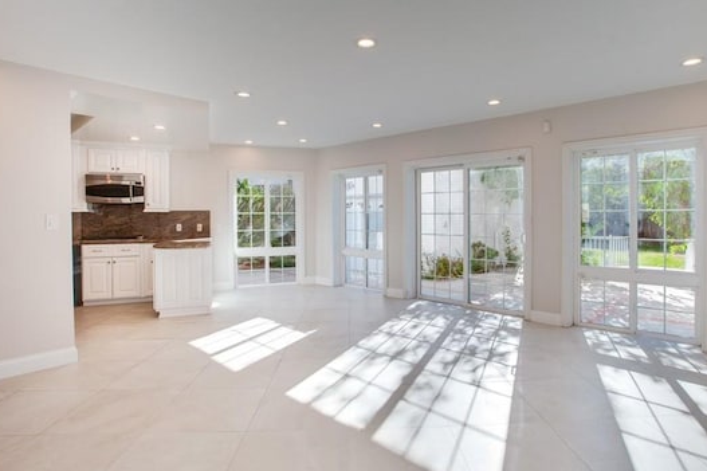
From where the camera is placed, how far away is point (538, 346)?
12.9ft

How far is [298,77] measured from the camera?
359cm

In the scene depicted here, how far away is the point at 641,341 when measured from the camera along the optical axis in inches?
160

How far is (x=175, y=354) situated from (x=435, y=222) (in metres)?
3.84

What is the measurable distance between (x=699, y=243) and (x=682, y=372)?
132cm

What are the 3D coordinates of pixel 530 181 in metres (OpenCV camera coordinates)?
(2.18, -0.66, 4.80)

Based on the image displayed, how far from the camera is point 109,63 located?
3.26m

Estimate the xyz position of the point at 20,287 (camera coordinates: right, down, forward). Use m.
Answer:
(-2.74, 0.43, 3.41)

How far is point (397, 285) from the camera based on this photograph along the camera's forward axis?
250 inches

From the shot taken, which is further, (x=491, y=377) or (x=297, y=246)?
(x=297, y=246)

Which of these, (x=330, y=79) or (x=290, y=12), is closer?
(x=290, y=12)

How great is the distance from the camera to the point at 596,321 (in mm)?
4531

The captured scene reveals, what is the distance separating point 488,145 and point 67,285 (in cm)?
485

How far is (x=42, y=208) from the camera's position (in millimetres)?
3485

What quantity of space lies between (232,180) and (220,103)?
9.08 feet

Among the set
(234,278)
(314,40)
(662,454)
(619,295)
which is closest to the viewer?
(662,454)

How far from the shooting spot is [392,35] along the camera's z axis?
2.73 meters

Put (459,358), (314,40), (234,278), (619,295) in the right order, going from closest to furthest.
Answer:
(314,40), (459,358), (619,295), (234,278)

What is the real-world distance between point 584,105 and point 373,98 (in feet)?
7.75

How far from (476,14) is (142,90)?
324 centimetres

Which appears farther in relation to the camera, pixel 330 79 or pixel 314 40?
pixel 330 79

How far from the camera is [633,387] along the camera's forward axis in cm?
302

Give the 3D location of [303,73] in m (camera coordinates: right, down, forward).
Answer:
(-0.43, -1.43, 3.48)
